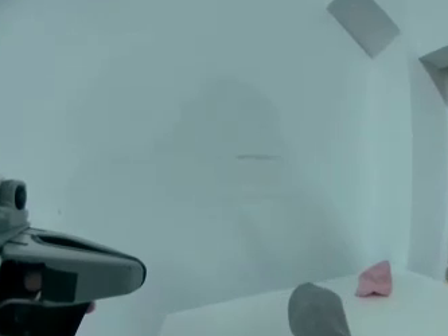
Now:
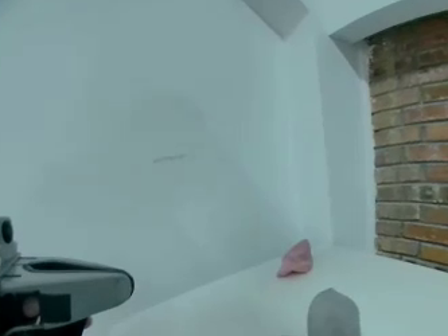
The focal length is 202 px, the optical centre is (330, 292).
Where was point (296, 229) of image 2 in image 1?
[368, 248]
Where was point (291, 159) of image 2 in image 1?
[372, 176]
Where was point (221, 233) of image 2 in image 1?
[295, 241]
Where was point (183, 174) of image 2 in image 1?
[267, 174]
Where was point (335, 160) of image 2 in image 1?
[421, 183]
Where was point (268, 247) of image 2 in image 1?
[338, 264]
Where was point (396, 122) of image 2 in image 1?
out of view
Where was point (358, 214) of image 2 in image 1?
[435, 242]
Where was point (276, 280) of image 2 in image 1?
[353, 298]
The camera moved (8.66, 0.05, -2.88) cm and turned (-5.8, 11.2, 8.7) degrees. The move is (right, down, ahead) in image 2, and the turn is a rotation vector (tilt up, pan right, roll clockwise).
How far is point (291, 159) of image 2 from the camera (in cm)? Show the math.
In image 1: (372, 176)
Lens distortion: too large to triangulate
Estimated depth ≈ 57.7 cm
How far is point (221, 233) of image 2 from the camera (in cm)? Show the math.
In image 1: (295, 241)
Lens distortion: too large to triangulate
Estimated depth ≈ 51.1 cm
